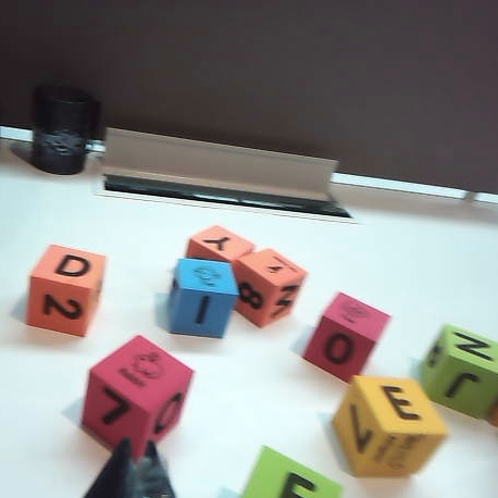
- With respect to the gripper's fingertips, which is farther: the red block @ [139, 383] or the orange block @ [67, 276]?
= orange block
- In a straight line, is the lime green block @ [465, 369] within 20 cm of where the gripper's fingertips are?
= No.
